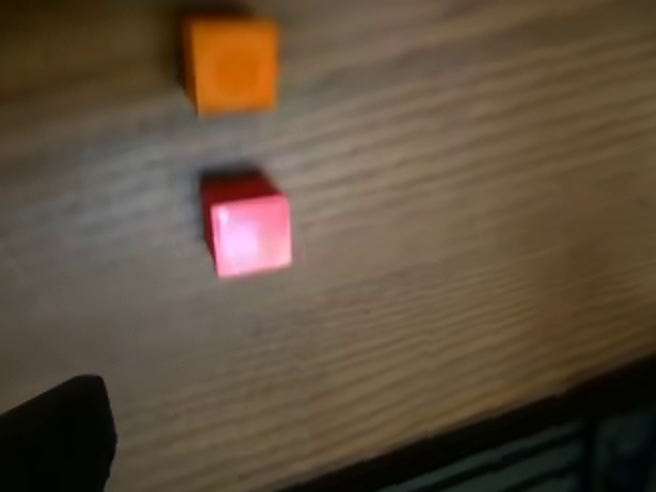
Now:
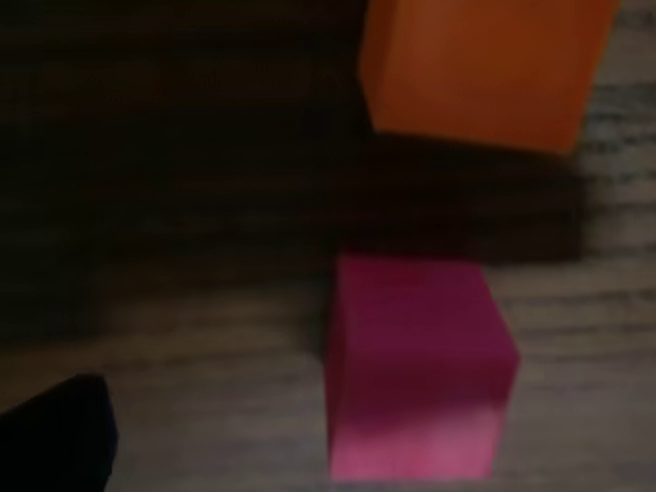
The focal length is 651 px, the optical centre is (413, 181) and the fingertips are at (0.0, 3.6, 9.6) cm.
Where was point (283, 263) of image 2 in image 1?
[173, 181]
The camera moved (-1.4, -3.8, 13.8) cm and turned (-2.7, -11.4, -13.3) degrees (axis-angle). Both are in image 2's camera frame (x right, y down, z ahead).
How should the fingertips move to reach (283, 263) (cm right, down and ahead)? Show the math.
Match in image 1: (173, 181)
Lens distortion: small
With the camera's turn undone = (173, 181) rotated by (2.7, 11.4, 13.3) degrees = (320, 113)
Disparity in y = 113 - 263 = -150 px
Pixels from centre = 113 - 181 = -68 px
Depth = (focal length * move down - pixels from centre * move ahead) / disparity = (651 * (-3.8) - (-68) * 13.8) / (-150) = (-2473.8 - (-938.4)) / (-150) = -1535.4 / (-150) = 10.2 cm
Right of the camera = (x - centre x) * depth / focal length = (283 - 413) * 10.2 / 651 = -2.0 cm
Down from the camera = (y - centre y) * depth / focal length = (263 - 181) * 10.2 / 651 = 1.3 cm
Offset = (right, down, depth) - fingertips = (-2.0, 1.3, 10.2) - (0.0, 3.6, 9.6) = (-2.0, -2.3, 0.6) cm
Between the fingers? no
